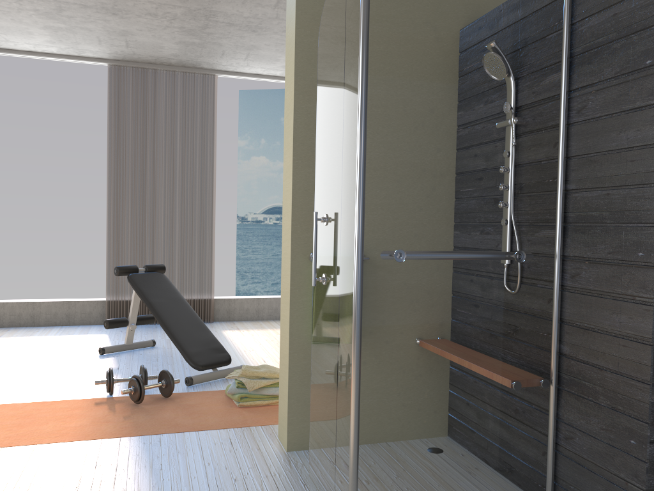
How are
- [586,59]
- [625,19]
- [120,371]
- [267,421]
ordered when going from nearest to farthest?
1. [625,19]
2. [586,59]
3. [267,421]
4. [120,371]

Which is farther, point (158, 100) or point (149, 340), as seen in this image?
point (158, 100)

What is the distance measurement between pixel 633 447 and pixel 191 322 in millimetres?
3199

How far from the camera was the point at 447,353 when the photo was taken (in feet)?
6.73

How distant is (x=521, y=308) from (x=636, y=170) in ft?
2.05

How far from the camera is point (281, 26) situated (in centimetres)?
475

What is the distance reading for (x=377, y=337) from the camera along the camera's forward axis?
6.46ft

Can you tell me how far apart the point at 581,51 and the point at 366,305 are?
4.08 ft

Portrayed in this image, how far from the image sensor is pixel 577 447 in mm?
2104

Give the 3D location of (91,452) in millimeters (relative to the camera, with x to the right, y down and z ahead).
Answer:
(-1131, 991, 2715)

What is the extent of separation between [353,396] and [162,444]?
135cm

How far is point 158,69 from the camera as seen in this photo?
6.02 metres

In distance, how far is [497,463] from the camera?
2.13 metres

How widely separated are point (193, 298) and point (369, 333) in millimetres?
4575

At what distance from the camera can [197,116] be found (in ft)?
20.2

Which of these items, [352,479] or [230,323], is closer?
[352,479]

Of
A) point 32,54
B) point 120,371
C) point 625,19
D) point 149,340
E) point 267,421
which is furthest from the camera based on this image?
point 32,54

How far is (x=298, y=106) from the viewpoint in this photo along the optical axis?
2719 mm

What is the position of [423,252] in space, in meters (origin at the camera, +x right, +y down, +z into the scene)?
(0.34, 0.02, 2.01)

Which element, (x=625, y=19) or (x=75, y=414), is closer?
(x=625, y=19)

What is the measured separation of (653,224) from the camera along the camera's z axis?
1805 mm

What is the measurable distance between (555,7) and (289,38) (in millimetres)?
1251

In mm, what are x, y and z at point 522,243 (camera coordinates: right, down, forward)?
(735, -6, 2127)
